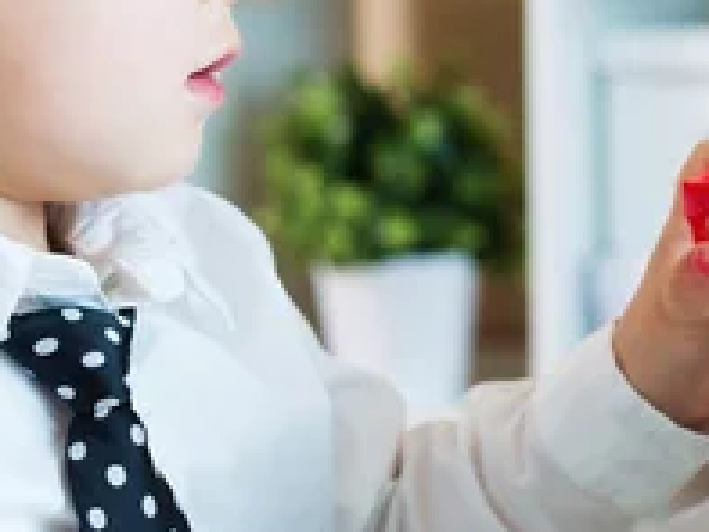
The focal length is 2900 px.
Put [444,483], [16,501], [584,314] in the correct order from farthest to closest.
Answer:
[584,314]
[444,483]
[16,501]

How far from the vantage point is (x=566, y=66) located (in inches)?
88.6

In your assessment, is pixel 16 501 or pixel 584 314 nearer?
pixel 16 501

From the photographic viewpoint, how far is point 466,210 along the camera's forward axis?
239 cm

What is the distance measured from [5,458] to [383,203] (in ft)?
4.64

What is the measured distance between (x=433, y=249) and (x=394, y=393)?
1.22 metres

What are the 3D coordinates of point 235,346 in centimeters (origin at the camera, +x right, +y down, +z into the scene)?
(-4, 3, 110)

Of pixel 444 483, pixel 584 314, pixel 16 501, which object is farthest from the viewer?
pixel 584 314

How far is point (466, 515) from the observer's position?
1089 millimetres

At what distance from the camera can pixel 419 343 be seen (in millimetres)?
2366

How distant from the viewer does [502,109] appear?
2.58 meters

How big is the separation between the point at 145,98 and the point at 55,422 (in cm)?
11

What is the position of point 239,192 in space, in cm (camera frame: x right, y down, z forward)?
(-10, -6, 249)

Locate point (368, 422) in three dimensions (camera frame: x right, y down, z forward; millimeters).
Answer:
(6, 62, 1151)

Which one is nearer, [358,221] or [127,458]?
[127,458]

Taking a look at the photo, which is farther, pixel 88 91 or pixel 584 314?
pixel 584 314

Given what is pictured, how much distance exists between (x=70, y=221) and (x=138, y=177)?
0.08 m

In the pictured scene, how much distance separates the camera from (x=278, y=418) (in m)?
1.09

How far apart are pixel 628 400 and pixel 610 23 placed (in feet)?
4.21

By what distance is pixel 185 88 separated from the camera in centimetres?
99

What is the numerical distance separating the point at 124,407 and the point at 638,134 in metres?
1.33

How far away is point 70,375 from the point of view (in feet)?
3.16

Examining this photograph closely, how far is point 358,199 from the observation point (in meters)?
2.33
